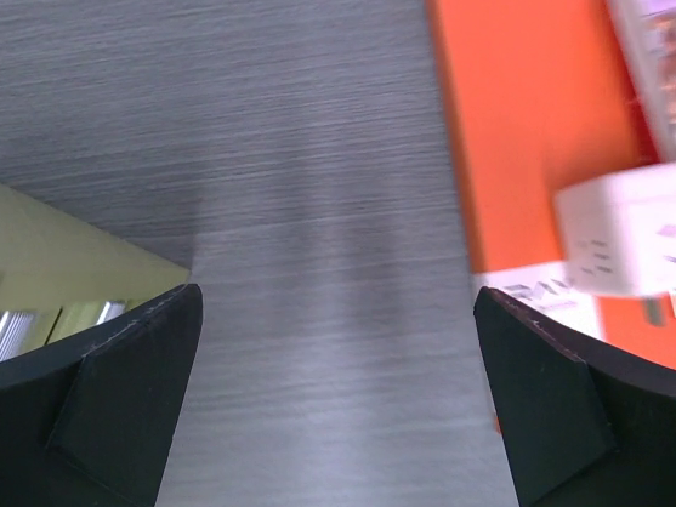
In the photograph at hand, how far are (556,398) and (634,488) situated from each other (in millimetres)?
24

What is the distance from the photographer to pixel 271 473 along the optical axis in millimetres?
282

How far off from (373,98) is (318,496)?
0.239 metres

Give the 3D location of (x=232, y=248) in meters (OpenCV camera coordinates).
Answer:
(-0.064, -0.003, 0.289)

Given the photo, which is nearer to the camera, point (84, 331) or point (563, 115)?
point (84, 331)

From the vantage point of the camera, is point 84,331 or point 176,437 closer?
point 84,331

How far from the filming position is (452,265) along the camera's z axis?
0.281m

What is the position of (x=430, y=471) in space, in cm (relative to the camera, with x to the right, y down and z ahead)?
(5.4, 12.6, 27.6)

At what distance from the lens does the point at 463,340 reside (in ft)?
0.913

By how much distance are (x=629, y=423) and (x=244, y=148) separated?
0.853ft

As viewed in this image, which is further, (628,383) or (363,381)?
(363,381)

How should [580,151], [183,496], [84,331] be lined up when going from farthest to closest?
[183,496], [580,151], [84,331]

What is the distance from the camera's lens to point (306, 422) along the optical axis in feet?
0.924

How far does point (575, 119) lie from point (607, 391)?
0.231 metres

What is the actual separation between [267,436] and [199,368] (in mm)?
57

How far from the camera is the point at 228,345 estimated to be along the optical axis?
28.7 centimetres

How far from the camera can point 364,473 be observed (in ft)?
0.914

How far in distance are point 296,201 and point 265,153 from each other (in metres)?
0.036

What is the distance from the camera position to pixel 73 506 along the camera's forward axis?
8.5 cm

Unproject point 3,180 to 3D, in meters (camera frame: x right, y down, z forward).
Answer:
(-0.212, -0.047, 0.299)

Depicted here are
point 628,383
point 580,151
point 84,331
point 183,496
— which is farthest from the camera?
point 183,496

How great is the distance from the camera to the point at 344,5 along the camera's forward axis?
291 millimetres

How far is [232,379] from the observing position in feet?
0.937
